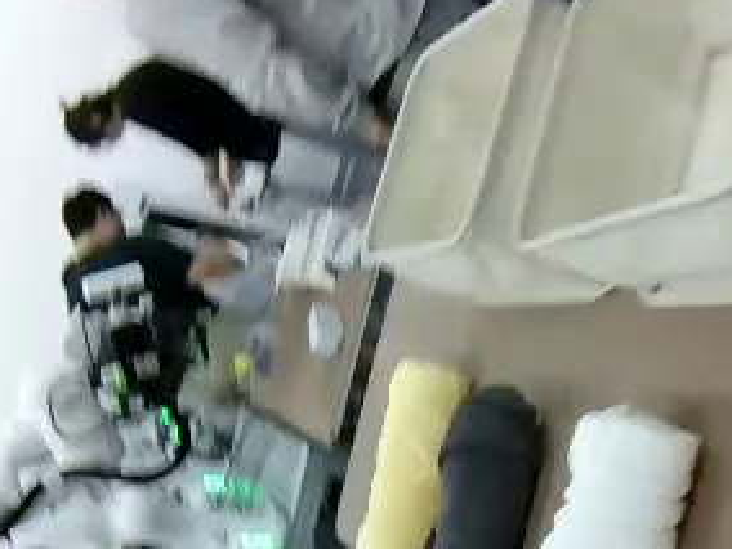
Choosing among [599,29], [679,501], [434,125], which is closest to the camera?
[679,501]

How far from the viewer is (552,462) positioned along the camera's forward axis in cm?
73.7

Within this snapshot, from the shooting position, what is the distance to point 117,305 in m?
1.14

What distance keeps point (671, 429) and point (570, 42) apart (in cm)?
29.6

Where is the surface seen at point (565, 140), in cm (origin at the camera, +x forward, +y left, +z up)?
(66.1, -14.1, 9.8)

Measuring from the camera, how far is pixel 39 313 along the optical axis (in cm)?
489.2

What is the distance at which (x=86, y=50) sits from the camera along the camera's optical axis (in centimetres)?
504.0

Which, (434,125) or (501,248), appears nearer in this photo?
(501,248)

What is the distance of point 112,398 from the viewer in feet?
3.75

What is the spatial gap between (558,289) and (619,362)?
10.8cm

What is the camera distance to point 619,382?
2.228 ft

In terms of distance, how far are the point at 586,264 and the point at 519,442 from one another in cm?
19.2

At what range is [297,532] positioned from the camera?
6.897 feet

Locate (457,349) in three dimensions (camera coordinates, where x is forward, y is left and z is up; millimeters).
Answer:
(999, -97, -79)

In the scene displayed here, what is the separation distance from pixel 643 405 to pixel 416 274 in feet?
1.02

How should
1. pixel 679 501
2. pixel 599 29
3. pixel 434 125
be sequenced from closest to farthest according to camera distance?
pixel 679 501 → pixel 599 29 → pixel 434 125

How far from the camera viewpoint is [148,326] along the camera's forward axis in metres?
1.15

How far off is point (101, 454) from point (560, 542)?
753mm

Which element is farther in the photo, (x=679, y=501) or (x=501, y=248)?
(x=501, y=248)

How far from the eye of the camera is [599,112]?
66.8 cm

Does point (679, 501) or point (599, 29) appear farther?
point (599, 29)

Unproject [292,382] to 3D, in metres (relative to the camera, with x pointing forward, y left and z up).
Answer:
(2.541, 0.203, -0.290)

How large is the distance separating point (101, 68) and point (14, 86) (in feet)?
1.64
